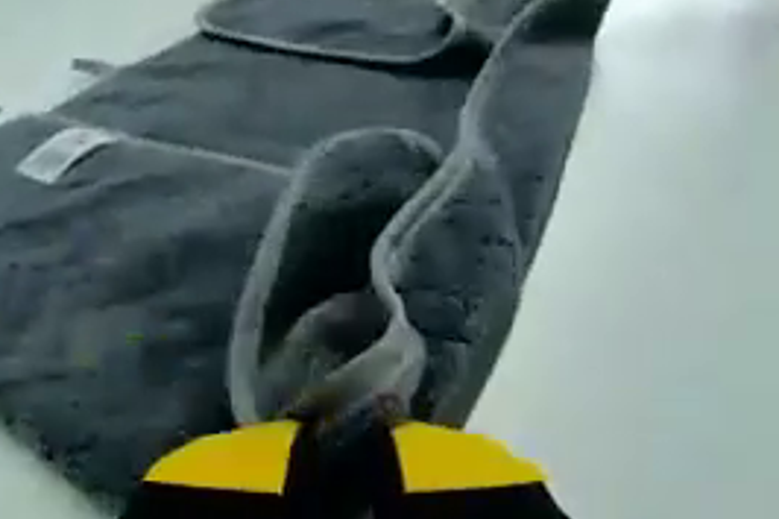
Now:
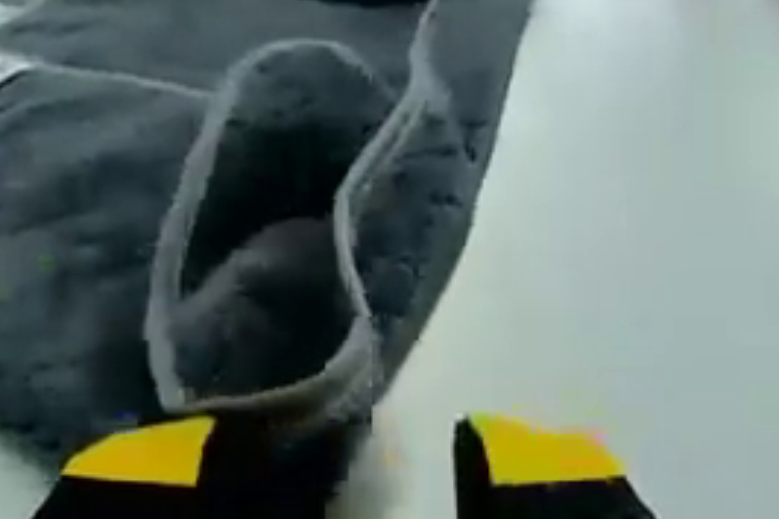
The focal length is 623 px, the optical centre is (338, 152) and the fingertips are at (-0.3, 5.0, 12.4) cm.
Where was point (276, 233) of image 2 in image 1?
[342, 299]
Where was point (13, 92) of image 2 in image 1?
[95, 165]
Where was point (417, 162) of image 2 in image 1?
[466, 208]
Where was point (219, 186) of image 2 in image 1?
[292, 262]
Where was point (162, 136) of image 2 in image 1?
[245, 215]
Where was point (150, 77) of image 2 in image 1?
[230, 153]
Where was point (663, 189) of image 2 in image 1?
[731, 249]
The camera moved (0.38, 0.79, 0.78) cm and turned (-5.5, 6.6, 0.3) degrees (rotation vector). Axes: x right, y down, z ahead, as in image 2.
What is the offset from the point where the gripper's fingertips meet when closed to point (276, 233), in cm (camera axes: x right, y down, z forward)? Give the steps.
Same point in image 1: (342, 299)
Lens distortion: too large to triangulate
Depth ~ 18.4 cm
Right of the camera = (x - centre x) * depth / focal length = (276 - 338) * 18.4 / 623 = -1.8 cm
Down from the camera = (y - centre y) * depth / focal length = (233 - 152) * 18.4 / 623 = 2.4 cm
From the fingertips = (right, down, depth) - fingertips = (-1.8, 2.4, 18.4) - (-0.3, 5.0, 12.4) = (-1.5, -2.6, 6.0) cm
Between the fingers? no
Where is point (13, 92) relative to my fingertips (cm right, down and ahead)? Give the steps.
Same point in image 1: (95, 165)
Lens distortion: too large to triangulate
Depth ~ 26.2 cm
Right of the camera ~ -15.2 cm
Down from the camera ~ -2.8 cm
From the fingertips = (right, down, depth) - fingertips = (-15.2, -2.8, 26.2) - (-0.3, 5.0, 12.4) = (-14.9, -7.8, 13.8) cm
Between the fingers? no
